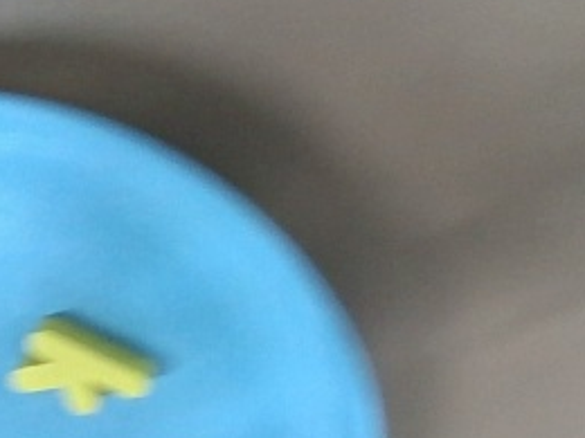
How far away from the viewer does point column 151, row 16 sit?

19.7 cm.

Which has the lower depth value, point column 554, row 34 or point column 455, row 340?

Point column 554, row 34.

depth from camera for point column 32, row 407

23.8 cm.

